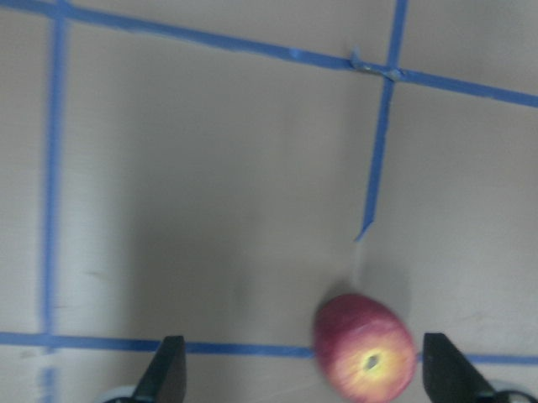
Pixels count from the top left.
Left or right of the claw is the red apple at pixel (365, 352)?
Right
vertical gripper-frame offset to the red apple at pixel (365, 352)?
Down: 5.7 cm
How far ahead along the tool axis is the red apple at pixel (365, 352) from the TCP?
10.3 cm
